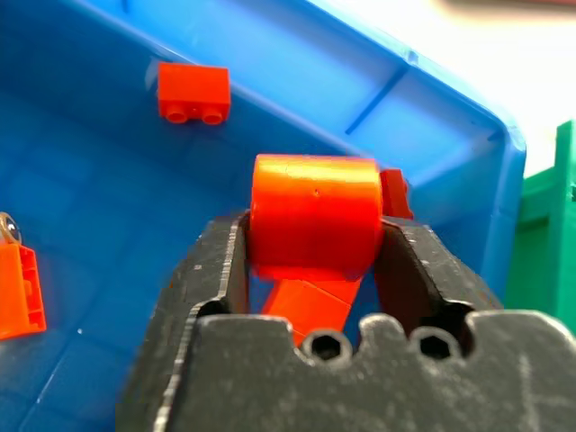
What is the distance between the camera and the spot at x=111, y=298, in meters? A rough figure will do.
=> 0.14m
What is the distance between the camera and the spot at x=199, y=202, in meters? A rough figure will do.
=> 0.16m
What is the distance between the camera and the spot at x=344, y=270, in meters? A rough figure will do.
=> 0.09m
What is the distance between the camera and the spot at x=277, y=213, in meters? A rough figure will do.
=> 0.09m
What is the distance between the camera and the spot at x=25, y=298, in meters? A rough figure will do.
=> 0.12m
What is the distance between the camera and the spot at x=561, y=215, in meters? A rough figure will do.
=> 0.13m
